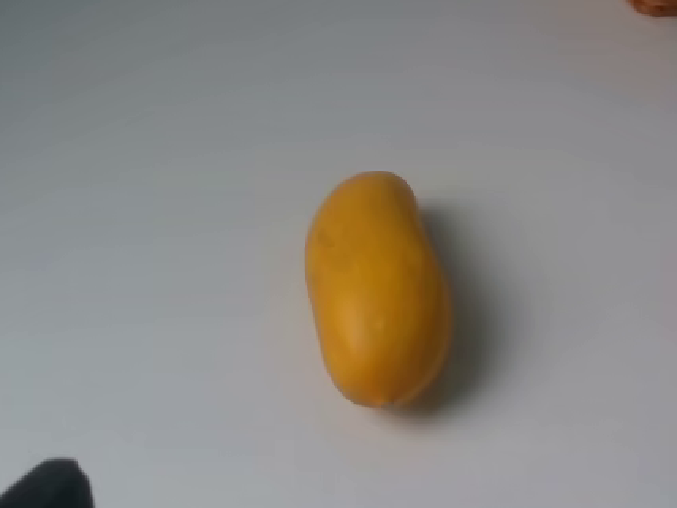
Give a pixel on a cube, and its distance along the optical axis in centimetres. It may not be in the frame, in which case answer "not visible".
not visible

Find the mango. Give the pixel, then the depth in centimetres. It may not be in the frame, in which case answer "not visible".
<377, 290>, 39.5 cm

